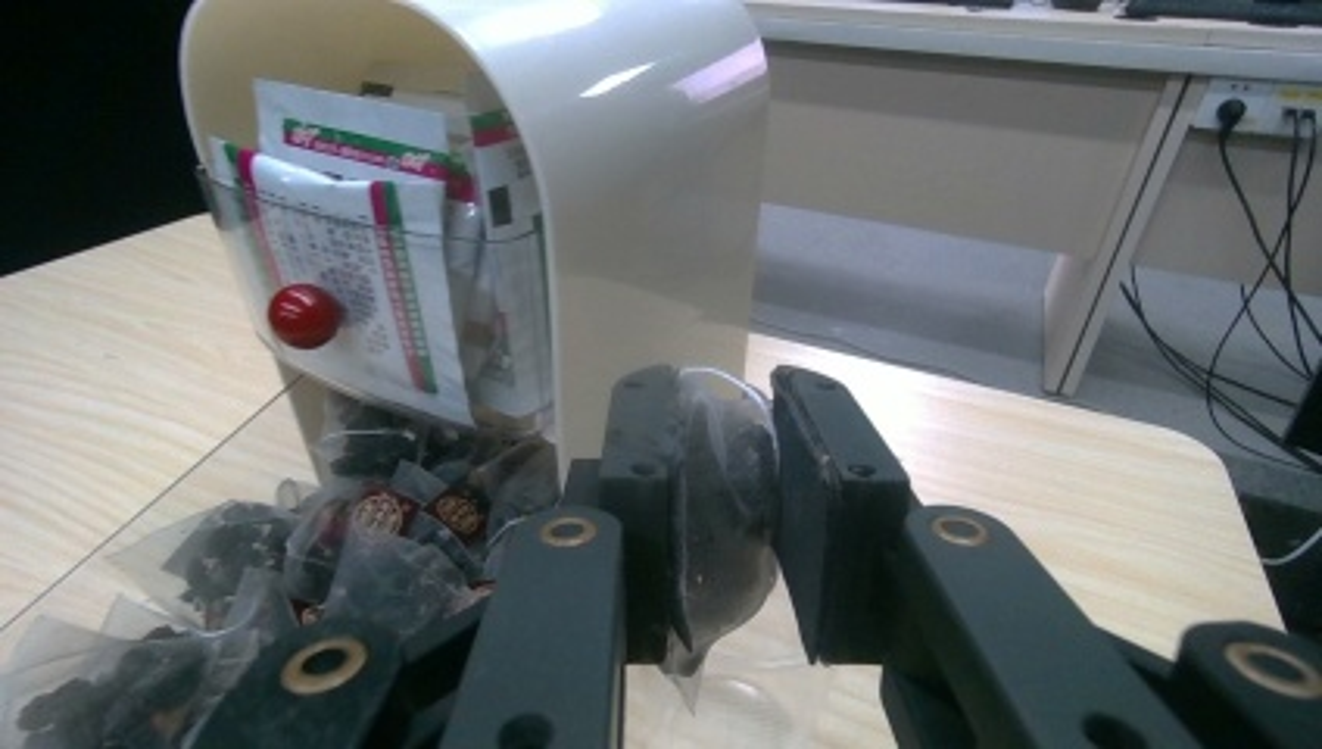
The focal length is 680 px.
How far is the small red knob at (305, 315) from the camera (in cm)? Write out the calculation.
Physical size ~ 1.6 cm
Endpoints: (305, 285), (305, 347)
Size in pixels = 347 - 285 = 62 px
Distance from the camera = focal length * physical size / size in pixels = 680 * 1.6 / 62 = 17.5 cm
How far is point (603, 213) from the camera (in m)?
0.17
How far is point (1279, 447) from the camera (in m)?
1.33
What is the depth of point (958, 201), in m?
1.35
